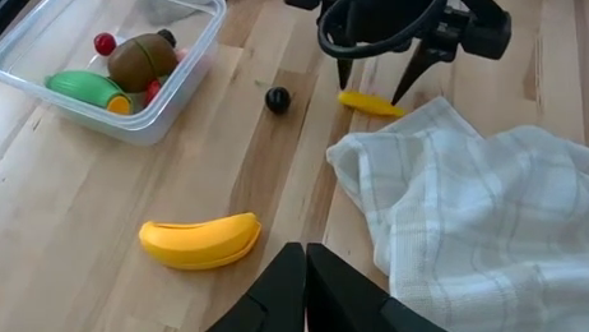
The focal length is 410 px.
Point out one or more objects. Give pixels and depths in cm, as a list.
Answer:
- small round black berry [277,100]: 40.2 cm

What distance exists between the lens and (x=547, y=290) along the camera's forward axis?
26.9cm

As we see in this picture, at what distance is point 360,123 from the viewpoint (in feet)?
1.350

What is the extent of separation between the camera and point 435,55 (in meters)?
0.322

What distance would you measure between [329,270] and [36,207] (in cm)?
35.5

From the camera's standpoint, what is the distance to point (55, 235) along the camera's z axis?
0.338 metres

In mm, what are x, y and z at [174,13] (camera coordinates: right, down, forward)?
(-139, -174, 477)

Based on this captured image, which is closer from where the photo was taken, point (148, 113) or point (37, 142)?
point (148, 113)

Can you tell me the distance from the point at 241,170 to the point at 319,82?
13.1 centimetres

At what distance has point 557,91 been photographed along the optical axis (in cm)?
44.1

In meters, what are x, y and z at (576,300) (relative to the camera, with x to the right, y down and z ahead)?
(0.184, 0.088, 0.273)

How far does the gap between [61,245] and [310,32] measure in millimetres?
334

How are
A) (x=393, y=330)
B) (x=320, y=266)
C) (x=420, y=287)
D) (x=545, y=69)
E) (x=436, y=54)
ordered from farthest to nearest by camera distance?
(x=545, y=69) > (x=436, y=54) > (x=420, y=287) > (x=320, y=266) > (x=393, y=330)

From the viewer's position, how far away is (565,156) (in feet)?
1.053

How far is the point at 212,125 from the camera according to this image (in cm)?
40.2

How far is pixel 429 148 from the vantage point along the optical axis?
364 mm

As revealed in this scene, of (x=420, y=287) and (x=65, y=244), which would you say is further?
(x=65, y=244)

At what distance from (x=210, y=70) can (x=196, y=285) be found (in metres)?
0.228
